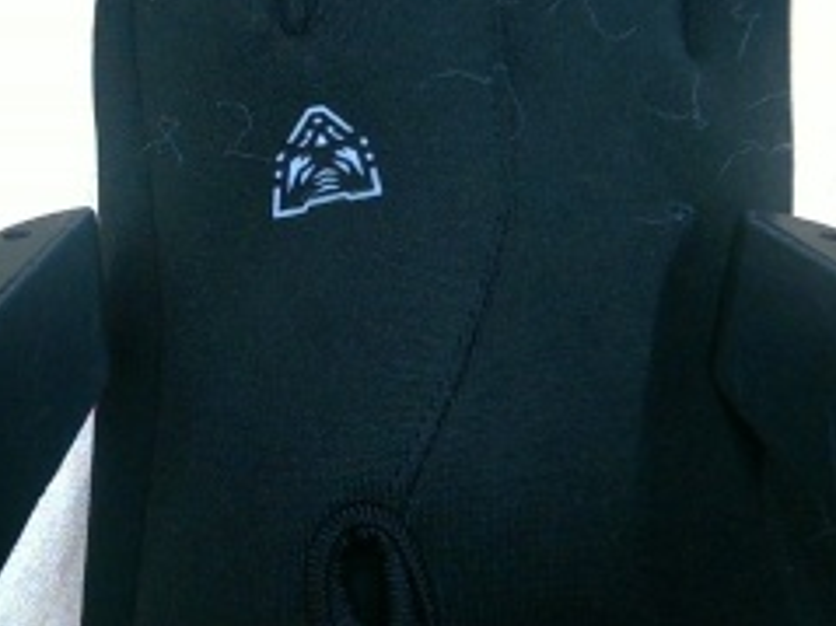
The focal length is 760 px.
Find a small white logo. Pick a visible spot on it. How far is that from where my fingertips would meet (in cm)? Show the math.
Where the fingertips would meet: at (429, 309), depth ≈ 11.2 cm
Small white logo: at (327, 169), depth ≈ 10.6 cm
Forward = object depth - fingertip depth = 10.6 - 11.2 = -0.6 cm
Right of the fingertips ≈ -1.5 cm
Down from the fingertips ≈ -2.0 cm
Straight-line distance = √(forward² + right² + down²) = √((-0.6)² + (-1.5)² + (-2.0)²) = 2.6 cm
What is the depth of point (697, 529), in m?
0.094
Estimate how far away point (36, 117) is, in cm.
12.2
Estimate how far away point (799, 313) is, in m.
0.084
